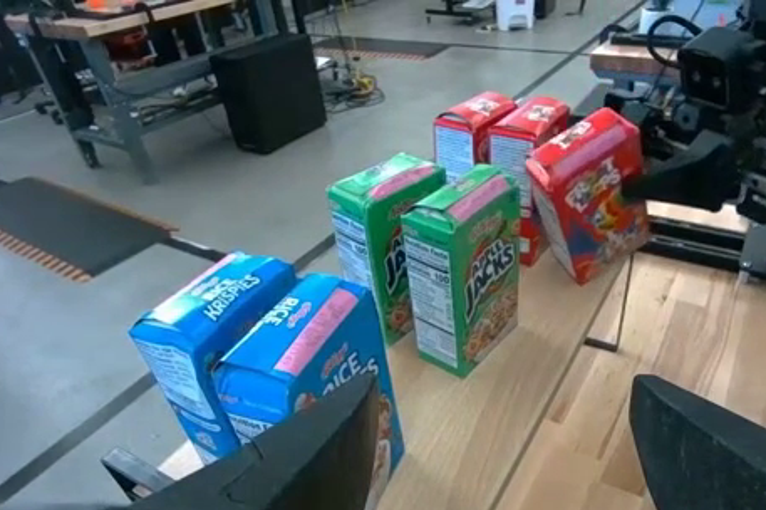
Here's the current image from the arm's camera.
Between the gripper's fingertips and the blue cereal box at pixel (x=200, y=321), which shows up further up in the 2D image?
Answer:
The blue cereal box at pixel (x=200, y=321) is further up in the 2D image.
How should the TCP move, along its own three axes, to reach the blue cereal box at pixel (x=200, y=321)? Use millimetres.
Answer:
Move the gripper 129 millimetres to the left, 34 millimetres down and 131 millimetres forward.
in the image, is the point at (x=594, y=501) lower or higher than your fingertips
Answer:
The point at (x=594, y=501) is lower in the image.
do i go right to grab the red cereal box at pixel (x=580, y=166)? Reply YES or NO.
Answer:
YES.
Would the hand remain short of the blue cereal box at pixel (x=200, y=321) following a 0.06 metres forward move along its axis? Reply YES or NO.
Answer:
YES.
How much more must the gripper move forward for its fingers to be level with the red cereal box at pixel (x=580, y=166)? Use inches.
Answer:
11.3 inches forward.
